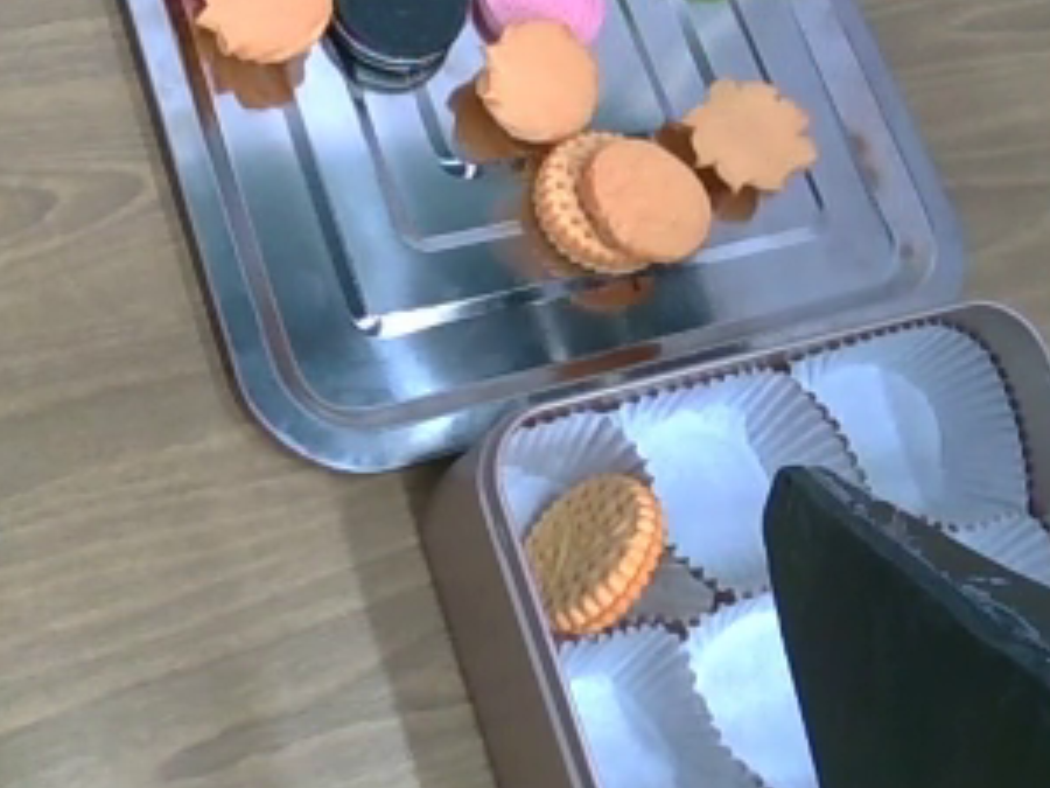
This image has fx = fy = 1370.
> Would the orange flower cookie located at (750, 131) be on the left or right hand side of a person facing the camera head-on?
left
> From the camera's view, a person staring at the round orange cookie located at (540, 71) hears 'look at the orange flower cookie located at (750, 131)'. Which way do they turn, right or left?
right
